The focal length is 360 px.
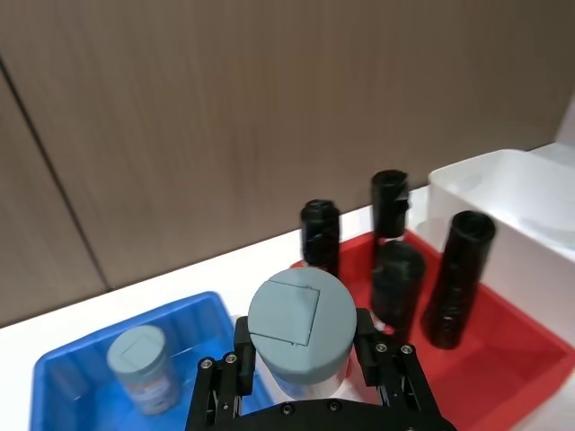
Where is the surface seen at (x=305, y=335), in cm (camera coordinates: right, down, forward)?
(0.8, 5.6, 15.7)

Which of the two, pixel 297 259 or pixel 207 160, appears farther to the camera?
pixel 297 259

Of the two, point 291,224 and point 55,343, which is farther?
point 291,224

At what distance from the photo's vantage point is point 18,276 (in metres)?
0.410

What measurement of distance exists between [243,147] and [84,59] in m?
0.202

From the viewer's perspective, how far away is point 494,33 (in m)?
0.589

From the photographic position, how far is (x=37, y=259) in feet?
1.346

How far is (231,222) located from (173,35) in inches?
9.97

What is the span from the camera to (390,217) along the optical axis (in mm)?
391

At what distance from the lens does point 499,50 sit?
24.26 inches

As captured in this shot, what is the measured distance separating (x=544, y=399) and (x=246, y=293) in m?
0.325

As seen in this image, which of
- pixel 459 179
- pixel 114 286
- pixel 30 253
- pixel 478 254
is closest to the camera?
pixel 478 254

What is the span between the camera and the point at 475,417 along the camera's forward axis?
0.327 meters

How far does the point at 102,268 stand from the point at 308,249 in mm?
281

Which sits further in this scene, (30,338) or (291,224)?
(291,224)

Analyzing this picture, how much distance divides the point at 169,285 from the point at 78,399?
16.9 centimetres

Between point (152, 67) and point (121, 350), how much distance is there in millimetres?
284

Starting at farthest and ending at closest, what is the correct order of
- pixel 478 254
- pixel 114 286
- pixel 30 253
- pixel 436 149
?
pixel 436 149
pixel 114 286
pixel 30 253
pixel 478 254

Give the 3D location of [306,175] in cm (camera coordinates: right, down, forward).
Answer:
(2.8, -5.3, 54.8)

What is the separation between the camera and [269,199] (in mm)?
535

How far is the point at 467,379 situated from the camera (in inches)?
14.11

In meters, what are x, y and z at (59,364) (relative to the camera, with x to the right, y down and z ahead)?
(-0.208, 0.140, 0.318)

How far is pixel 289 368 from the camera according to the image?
152mm
